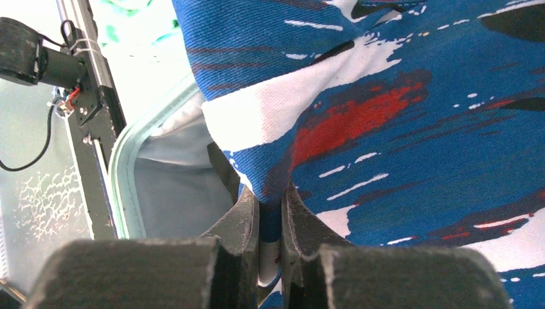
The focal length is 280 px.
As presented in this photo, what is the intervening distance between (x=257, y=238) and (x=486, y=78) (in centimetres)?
19.6

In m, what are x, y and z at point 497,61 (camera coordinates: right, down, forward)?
(0.147, -0.061, 0.181)

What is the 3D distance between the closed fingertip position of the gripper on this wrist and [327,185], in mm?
62

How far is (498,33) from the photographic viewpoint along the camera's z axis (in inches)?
7.09

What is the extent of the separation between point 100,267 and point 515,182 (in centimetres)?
22.6

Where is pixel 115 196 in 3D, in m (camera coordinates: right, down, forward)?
(-0.148, 0.038, 0.256)

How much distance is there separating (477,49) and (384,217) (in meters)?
0.128

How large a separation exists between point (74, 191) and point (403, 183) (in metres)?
0.560

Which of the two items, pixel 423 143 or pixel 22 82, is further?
pixel 22 82

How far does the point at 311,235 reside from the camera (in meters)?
0.078

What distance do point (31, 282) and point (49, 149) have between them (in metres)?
0.271

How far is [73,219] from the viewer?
0.501 m

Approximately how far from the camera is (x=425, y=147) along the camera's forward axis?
19.1cm

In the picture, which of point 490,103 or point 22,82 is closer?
point 490,103

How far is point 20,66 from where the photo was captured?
16.64 inches

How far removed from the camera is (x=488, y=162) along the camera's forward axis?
0.593ft

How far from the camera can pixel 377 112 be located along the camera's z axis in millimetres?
195

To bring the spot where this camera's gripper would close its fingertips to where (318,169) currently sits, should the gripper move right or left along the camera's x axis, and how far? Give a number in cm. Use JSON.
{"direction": "right", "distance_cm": 3.2}

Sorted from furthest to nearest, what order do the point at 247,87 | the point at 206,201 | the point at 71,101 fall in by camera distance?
1. the point at 71,101
2. the point at 206,201
3. the point at 247,87

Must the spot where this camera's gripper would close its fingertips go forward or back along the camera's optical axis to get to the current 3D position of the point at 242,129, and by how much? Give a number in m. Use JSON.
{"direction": "back", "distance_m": 0.049}

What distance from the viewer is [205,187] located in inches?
12.65

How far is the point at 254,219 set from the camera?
9.2 centimetres

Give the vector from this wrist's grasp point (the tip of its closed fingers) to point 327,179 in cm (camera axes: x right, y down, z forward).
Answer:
(3.9, 0.1, 4.8)

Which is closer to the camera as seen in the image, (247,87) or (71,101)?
(247,87)

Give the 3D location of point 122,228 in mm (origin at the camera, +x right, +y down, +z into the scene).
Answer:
(-138, 67, 248)

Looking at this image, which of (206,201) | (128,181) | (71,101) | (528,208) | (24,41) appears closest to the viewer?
(528,208)

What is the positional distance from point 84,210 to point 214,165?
0.352 m
